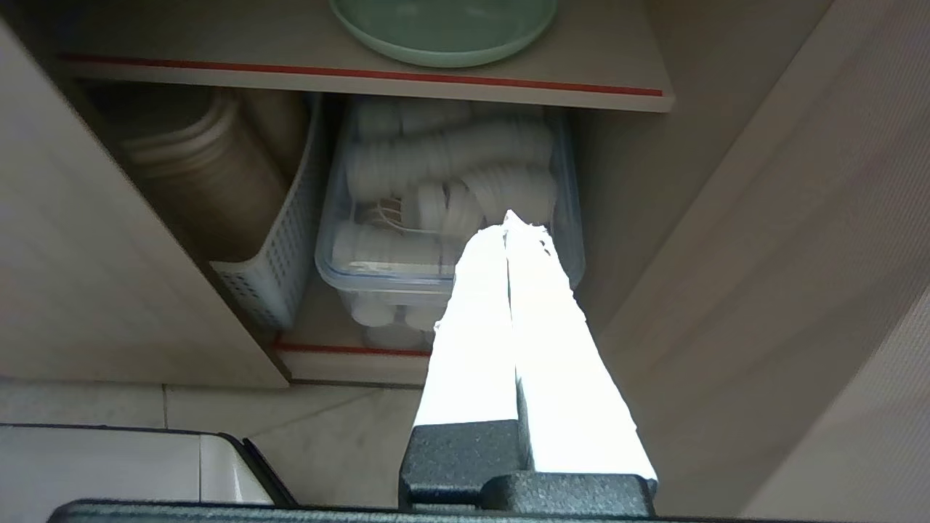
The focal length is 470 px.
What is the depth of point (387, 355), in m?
0.639
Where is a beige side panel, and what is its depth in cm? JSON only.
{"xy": [763, 290], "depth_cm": 25.8}
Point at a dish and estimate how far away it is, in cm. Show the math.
Location: (445, 29)
Edge pixels: (351, 34), (542, 34)
Size in pixels = 542 - 351 = 191 px
Real size ≈ 15.7 cm
Distance = focal length · real size / size in pixels = 470 · 15.7 / 191 = 38.6 cm
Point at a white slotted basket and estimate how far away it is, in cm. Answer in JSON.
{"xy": [273, 240], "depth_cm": 57.0}
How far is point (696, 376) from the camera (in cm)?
32.9
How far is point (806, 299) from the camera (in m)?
0.228
